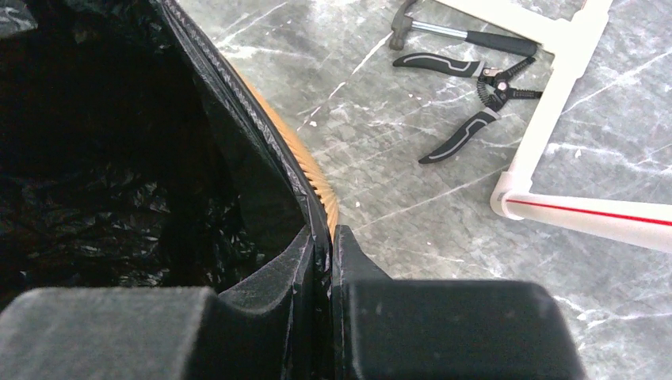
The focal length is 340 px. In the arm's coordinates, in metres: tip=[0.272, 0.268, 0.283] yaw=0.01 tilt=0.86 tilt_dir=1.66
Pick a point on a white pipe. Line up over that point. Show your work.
White pipe: pixel (633, 223)
Where the gripper would land: (359, 201)
Offset right in the image ≈ 0.162 m
Offset up in the image ≈ -0.001 m
Image right, in the arm's axes = (cos(yaw), sin(yaw)) = (cos(0.01), sin(0.01)) = (1.000, 0.010)
Image up, in the arm's axes = (-sin(yaw), cos(yaw)) = (-0.010, 1.000)
Move = offset right * image right + offset up * image up = 0.162 * (1.000, 0.010) + (-0.001) * (-0.010, 1.000) = (0.162, 0.001) m
Goal = tip + move = (0.272, 0.268) + (0.162, 0.001) = (0.434, 0.269) m
Length of the move = sqrt(0.162^2 + 0.001^2) = 0.162 m
Lined up before moving (within 0.02 m)? 0.162 >= 0.02, so no
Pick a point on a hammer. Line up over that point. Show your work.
Hammer: pixel (514, 45)
Where the gripper would land: (359, 201)
Offset right in the image ≈ 0.179 m
Offset up in the image ≈ 0.182 m
Image right, in the arm's axes = (cos(yaw), sin(yaw)) = (cos(0.01), sin(0.01)) = (1.000, 0.010)
Image up, in the arm's axes = (-sin(yaw), cos(yaw)) = (-0.010, 1.000)
Move = offset right * image right + offset up * image up = 0.179 * (1.000, 0.010) + 0.182 * (-0.010, 1.000) = (0.177, 0.184) m
Goal = tip + move = (0.272, 0.268) + (0.177, 0.184) = (0.449, 0.452) m
Length of the move = sqrt(0.177^2 + 0.184^2) = 0.255 m
Lined up before moving (within 0.02 m)? 0.255 >= 0.02, so no
